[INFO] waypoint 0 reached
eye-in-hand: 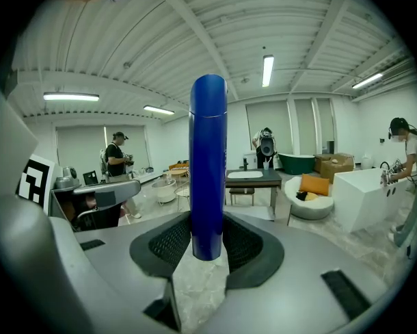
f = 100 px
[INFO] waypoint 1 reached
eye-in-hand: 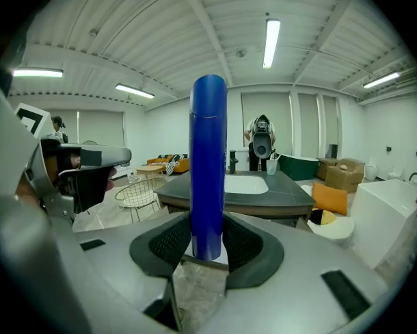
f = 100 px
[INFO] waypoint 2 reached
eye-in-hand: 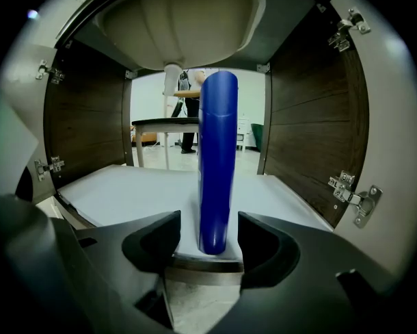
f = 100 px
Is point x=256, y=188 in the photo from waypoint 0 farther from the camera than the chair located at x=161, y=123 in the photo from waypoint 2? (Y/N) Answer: Y
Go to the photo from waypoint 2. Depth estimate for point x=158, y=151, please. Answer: About 6.4 ft
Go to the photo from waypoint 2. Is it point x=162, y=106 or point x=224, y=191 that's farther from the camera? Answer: Point x=162, y=106
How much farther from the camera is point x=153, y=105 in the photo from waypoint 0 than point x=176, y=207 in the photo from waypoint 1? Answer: 7.8 ft
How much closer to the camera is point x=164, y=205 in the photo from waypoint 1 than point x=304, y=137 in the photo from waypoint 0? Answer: 7.1 ft
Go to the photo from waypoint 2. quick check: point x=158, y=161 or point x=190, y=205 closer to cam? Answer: Point x=190, y=205
